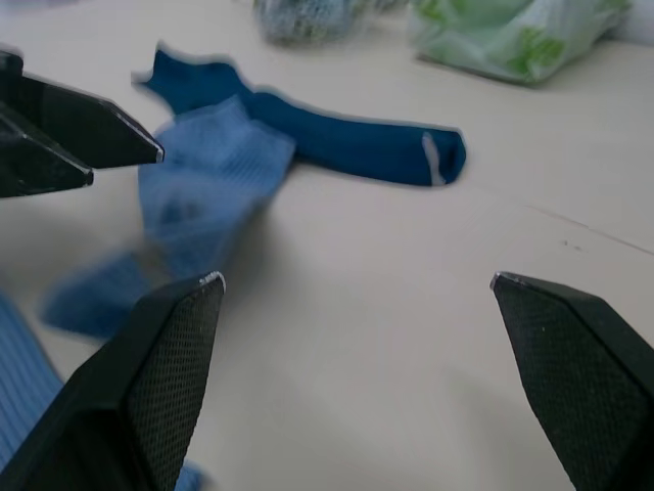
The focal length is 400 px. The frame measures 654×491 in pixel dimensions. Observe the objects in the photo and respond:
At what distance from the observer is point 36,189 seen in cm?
12.4

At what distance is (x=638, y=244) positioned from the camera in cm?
22.7

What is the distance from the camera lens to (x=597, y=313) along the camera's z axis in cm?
7.0

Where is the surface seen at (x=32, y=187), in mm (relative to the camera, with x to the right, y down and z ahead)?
(-93, -18, 124)

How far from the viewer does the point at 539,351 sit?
0.266ft

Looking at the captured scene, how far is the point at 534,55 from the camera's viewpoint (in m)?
0.366

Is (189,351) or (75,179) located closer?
(189,351)

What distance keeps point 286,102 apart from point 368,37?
0.716 feet

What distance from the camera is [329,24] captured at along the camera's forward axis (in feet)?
1.461

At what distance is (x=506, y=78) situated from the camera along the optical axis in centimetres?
39.4

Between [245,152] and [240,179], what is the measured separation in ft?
0.080

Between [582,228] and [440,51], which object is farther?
[440,51]

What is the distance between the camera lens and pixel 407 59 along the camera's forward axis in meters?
0.433

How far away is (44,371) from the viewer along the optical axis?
154mm

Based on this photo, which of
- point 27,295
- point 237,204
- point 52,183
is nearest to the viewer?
point 52,183

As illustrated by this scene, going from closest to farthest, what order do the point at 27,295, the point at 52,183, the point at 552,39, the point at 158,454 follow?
the point at 158,454 < the point at 52,183 < the point at 27,295 < the point at 552,39

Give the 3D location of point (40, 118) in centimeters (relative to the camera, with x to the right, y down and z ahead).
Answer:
(-11.9, -5.3, 16.4)

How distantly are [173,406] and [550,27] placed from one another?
0.428 m

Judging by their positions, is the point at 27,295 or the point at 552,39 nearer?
the point at 27,295

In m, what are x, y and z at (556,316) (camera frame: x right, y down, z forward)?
(0.044, 0.014, 0.075)

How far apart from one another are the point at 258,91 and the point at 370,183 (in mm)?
154

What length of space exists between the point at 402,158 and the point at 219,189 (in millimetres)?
124

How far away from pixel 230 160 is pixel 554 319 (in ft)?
0.747
